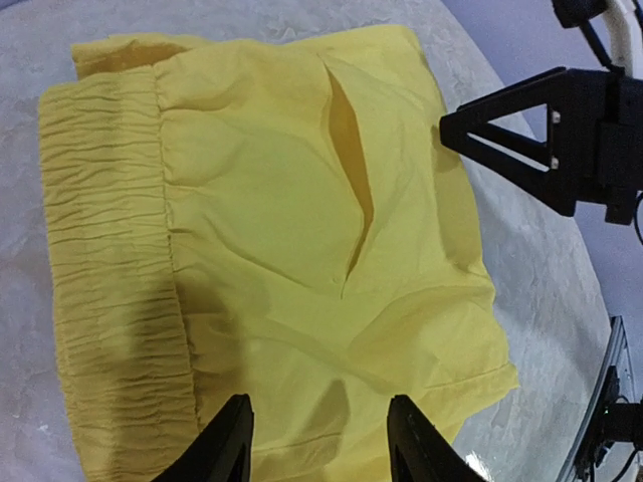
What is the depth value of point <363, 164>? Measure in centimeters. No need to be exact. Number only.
15
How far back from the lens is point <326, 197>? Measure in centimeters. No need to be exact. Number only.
16
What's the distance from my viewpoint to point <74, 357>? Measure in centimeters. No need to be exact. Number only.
9
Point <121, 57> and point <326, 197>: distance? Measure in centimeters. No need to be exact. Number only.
13
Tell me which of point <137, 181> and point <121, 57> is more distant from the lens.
point <121, 57>
